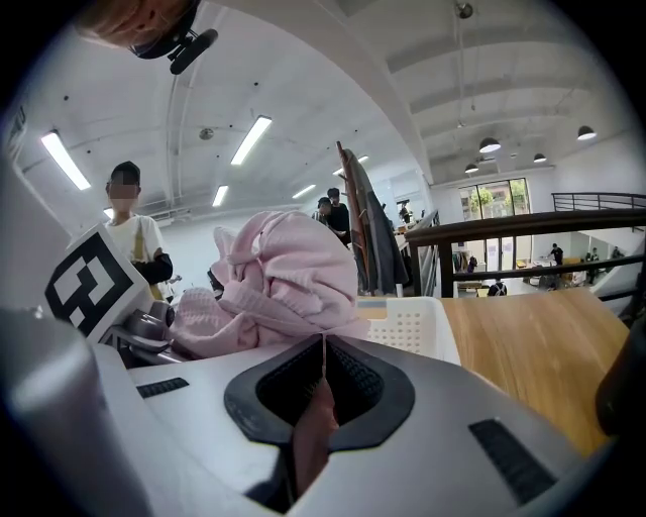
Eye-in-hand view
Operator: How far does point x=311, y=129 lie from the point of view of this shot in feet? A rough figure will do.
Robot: 10
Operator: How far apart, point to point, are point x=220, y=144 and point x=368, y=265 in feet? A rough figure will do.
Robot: 12
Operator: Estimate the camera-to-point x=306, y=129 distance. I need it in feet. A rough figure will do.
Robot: 9
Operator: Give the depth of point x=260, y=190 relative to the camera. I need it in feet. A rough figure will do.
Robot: 17
